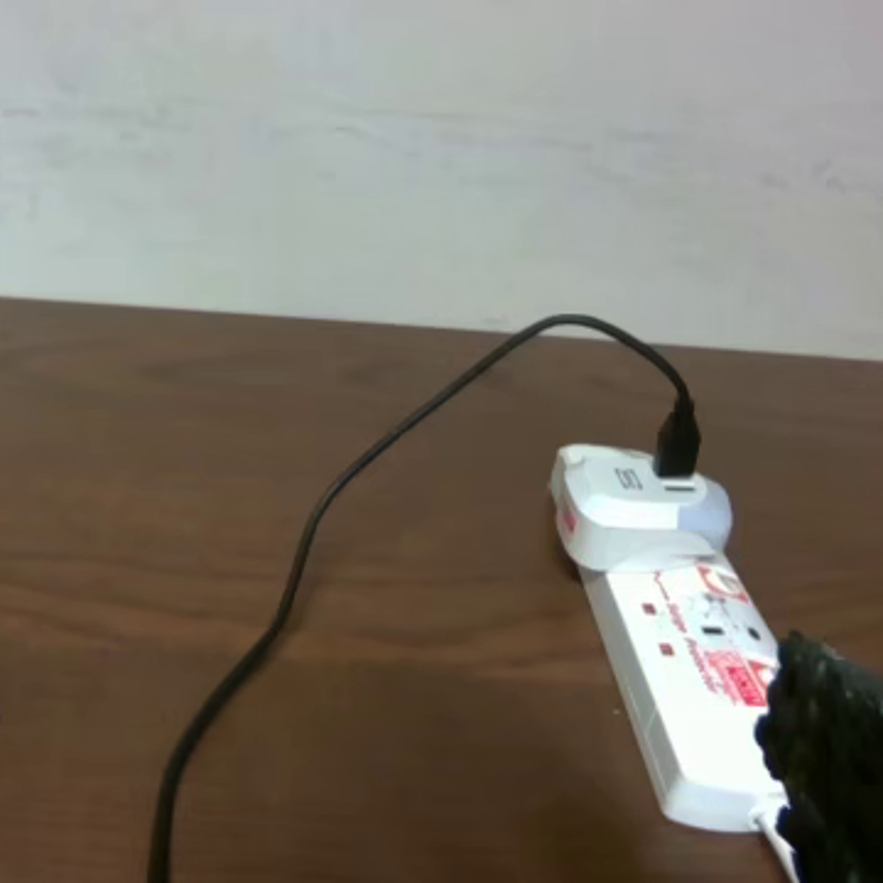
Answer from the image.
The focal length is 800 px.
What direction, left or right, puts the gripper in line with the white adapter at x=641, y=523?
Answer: Right, judging by the image.
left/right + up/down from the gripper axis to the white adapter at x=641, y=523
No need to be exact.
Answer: It's 12 cm to the right and 10 cm down.
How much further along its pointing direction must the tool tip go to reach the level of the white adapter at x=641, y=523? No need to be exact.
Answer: The white adapter at x=641, y=523: 21 cm.
